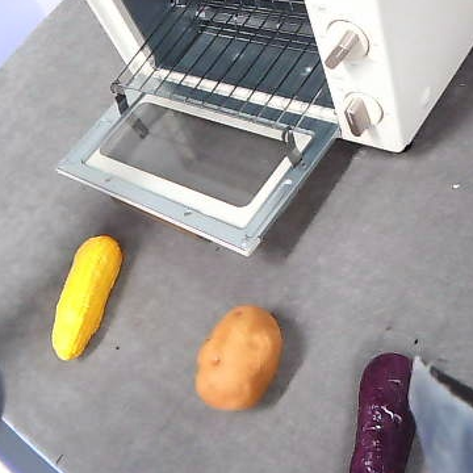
Operator: If the right side of the image is trimmed away right up to the gripper, is the glossy purple eggplant removed?
Robot: yes
Operator: If the glossy purple eggplant gets towed away from the middle of the image, which side goes first, left or right?
Robot: right
